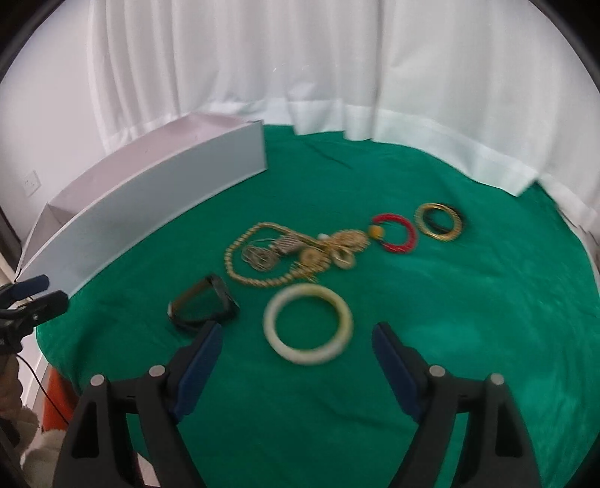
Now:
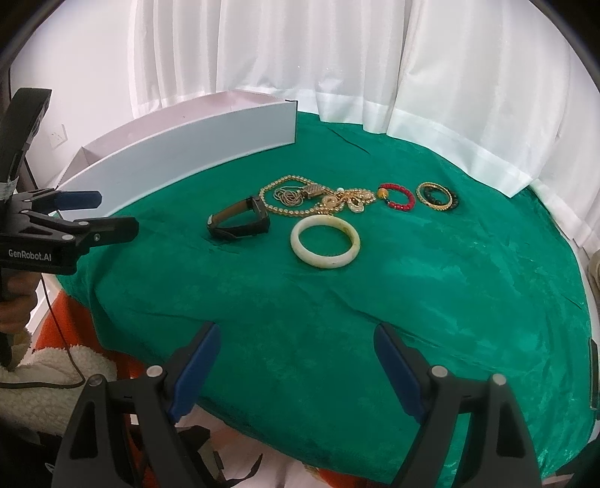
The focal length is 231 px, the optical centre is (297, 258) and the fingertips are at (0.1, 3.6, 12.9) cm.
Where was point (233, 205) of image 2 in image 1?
[192, 286]
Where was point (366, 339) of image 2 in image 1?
[360, 447]
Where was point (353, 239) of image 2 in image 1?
[343, 317]
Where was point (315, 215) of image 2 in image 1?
[292, 287]
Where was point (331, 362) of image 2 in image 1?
[322, 475]
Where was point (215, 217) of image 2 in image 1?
[174, 306]
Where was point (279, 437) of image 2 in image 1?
out of view
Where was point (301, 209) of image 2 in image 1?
[276, 275]
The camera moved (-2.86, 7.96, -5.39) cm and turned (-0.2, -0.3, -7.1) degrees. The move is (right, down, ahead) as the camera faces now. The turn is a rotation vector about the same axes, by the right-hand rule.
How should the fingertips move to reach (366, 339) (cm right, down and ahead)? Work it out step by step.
Same point in image 1: (360, 447)
Lens distortion: too large to triangulate
Depth by eye ≈ 18.4 cm
Right of the camera ≈ 6.0 cm
Down from the camera ≈ 7.0 cm
Offset = (right, down, depth) - fingertips = (6.0, 7.0, 18.4) - (0.1, 3.6, 12.9) = (5.9, 3.4, 5.5) cm
Would closing now pinch that exact spot? no
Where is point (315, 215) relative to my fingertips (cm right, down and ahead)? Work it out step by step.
Same point in image 1: (292, 287)
Lens distortion: small
With the camera's turn undone = (292, 287) rotated by (0.2, 0.3, 7.1) degrees = (290, 285)
Shift in y = 285 - 215 = 70 px
Pixels from centre = 285 - 258 = 27 px
Depth = (focal length * move down - pixels from centre * move ahead) / shift = (231 * 7.96 - 27 * (-5.39)) / 70 = (1838.76 - (-145.53)) / 70 = 1984.29 / 70 = 28.3 cm
Right of the camera = (x - centre x) * depth / focal length = (315 - 297) * 28.3 / 231 = 2.2 cm
Down from the camera = (y - centre y) * depth / focal length = (215 - 258) * 28.3 / 231 = -5.3 cm
Offset = (right, down, depth) - fingertips = (2.2, -5.3, 28.3) - (0.1, 3.6, 12.9) = (2.1, -8.9, 15.4) cm
Would closing now pinch that exact spot? no
